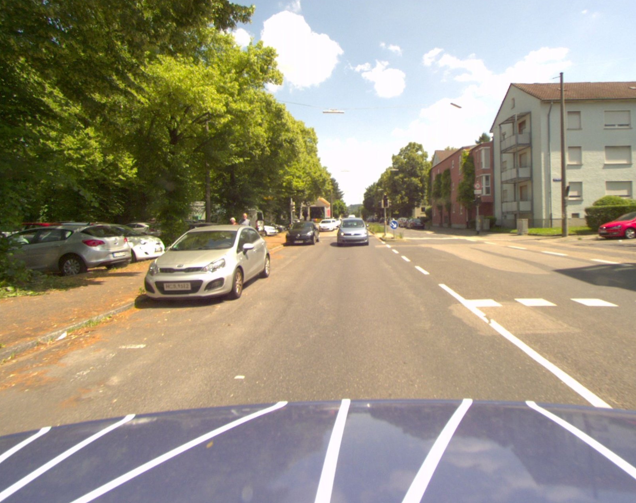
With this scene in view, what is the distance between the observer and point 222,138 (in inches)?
708

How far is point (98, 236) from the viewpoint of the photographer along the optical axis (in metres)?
10.9

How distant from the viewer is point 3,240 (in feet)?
26.7

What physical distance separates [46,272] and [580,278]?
13919 millimetres

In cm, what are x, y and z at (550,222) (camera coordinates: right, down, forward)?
(1816, -226, 2637)

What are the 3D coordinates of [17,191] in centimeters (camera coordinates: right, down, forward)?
(-687, -144, 885)

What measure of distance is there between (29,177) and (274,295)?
5730mm

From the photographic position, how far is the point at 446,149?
61.3 metres

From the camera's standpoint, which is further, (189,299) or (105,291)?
(105,291)

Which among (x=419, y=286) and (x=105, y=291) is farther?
(x=105, y=291)

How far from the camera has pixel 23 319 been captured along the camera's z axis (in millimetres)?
6463

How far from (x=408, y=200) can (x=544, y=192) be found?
45114 mm

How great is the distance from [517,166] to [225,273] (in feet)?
92.6

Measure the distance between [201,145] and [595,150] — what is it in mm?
28337

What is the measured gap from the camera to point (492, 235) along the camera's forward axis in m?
25.9

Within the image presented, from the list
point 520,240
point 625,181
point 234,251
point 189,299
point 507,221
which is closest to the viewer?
point 189,299

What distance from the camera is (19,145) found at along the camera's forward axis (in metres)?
8.62

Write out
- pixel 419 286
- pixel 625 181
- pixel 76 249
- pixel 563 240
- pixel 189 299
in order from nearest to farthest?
pixel 189 299, pixel 419 286, pixel 76 249, pixel 563 240, pixel 625 181

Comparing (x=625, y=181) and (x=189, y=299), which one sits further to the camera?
(x=625, y=181)

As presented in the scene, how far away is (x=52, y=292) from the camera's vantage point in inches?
333

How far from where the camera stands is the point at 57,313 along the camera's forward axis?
22.7 feet

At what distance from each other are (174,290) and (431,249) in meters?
12.9

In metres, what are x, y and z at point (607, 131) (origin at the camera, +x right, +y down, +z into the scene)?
(22.54, -9.22, 25.30)
